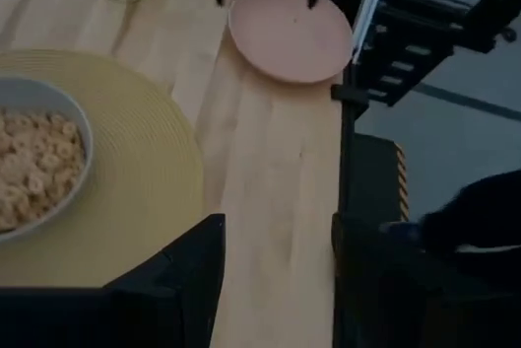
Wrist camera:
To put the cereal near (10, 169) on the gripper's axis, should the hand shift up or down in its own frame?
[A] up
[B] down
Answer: B
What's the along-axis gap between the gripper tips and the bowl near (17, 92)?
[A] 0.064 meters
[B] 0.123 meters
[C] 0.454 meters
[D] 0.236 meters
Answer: D
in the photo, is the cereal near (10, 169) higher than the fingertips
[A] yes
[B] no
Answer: A
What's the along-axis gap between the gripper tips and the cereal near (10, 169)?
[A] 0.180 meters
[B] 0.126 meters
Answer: A
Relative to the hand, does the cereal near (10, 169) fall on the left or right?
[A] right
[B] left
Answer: B
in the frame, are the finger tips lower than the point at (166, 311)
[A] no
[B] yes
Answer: A
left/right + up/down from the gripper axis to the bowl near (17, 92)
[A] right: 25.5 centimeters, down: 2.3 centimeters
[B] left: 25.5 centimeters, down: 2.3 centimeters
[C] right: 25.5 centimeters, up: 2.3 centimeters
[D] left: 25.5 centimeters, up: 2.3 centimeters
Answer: D
